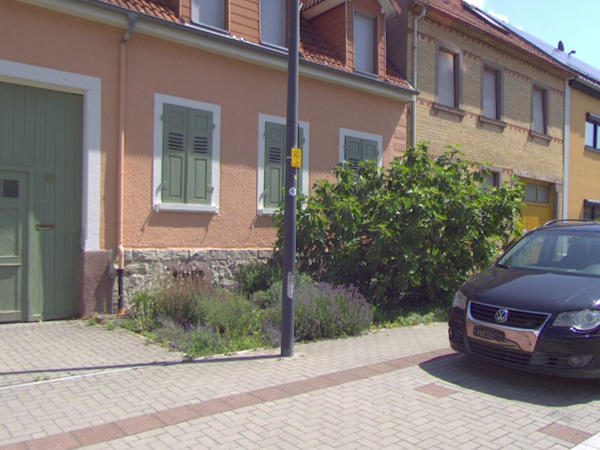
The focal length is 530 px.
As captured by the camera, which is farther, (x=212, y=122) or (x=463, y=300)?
(x=212, y=122)

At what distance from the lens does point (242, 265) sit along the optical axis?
1007 centimetres

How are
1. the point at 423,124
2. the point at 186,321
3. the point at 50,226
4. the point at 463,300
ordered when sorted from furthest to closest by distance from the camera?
the point at 423,124 > the point at 50,226 > the point at 186,321 > the point at 463,300

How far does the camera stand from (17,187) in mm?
7955

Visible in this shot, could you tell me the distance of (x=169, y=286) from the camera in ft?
25.1

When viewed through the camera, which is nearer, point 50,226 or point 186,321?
point 186,321

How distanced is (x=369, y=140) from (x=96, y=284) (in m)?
6.71

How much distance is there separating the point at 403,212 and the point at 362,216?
89 cm

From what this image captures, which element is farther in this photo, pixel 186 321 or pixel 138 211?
pixel 138 211

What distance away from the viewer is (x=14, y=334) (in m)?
7.03

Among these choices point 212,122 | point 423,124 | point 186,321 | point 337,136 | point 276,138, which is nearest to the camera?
point 186,321

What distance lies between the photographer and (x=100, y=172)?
849 cm

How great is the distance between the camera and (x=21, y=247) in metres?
7.98

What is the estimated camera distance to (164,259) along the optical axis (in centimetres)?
869

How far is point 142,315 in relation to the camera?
8121 mm

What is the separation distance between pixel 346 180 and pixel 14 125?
575 cm

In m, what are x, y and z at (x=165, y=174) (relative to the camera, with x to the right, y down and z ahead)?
(-2.29, -0.82, 9.12)

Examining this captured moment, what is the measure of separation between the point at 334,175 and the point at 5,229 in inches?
245

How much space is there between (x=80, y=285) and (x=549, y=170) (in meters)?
15.0

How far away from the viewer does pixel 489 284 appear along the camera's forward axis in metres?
5.68

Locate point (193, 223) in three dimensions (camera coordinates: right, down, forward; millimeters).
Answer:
(-1899, -26, 9493)

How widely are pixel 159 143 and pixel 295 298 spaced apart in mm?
3877

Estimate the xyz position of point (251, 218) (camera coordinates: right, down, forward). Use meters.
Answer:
(-0.93, -0.12, 10.22)
